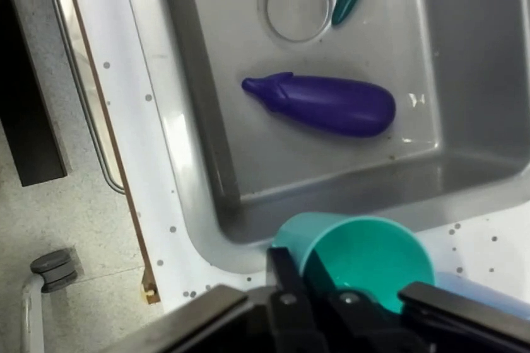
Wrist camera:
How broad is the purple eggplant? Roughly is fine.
around 26 mm
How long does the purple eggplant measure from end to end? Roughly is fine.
around 82 mm
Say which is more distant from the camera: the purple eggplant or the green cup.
the purple eggplant
